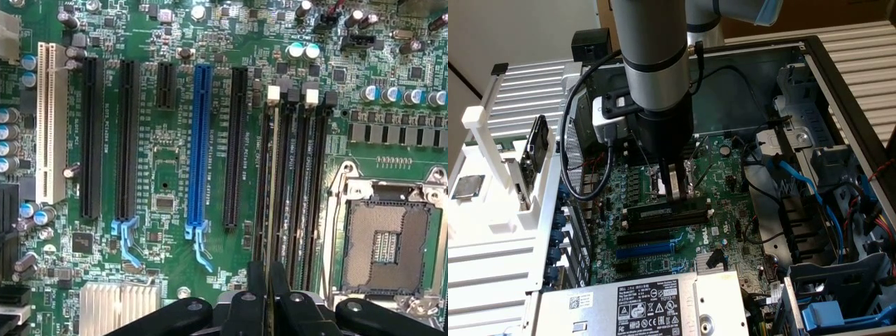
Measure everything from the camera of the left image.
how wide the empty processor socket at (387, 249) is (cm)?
Somewhere near 5.0 centimetres.
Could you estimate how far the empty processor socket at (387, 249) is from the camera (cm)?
The depth is 20.2 centimetres.
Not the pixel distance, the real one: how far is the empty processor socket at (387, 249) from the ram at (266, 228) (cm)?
Roughly 7.7 centimetres in a straight line.
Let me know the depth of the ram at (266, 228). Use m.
Somewhere near 0.198 metres.
